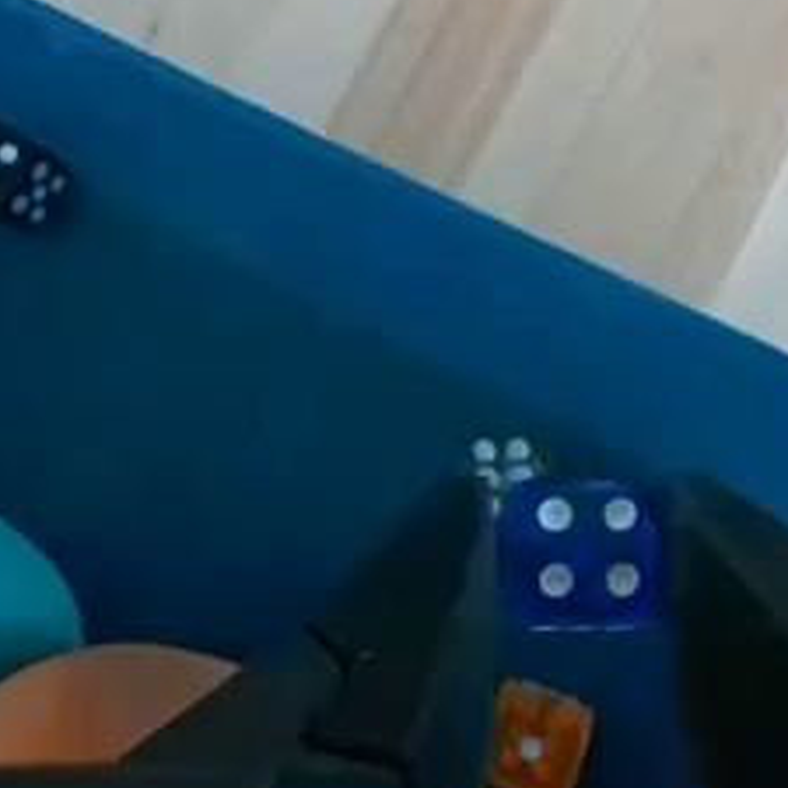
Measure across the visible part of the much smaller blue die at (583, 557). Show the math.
Physical size ≈ 1.3 cm
Endpoints: (583, 481), (583, 628)
Size in the image = 628 - 481 = 147 px
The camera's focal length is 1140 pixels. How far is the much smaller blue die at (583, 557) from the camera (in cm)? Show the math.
Distance = focal length × physical size / size in the image = 1140 × 1.3 / 147 = 10.1 cm
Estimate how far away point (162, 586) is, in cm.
17.9
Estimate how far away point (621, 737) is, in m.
0.159
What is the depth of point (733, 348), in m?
0.109
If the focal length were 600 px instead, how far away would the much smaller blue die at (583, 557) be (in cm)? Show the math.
Distance = focal length × physical size / size in the image = 600 × 1.3 / 147 = 5.3 cm
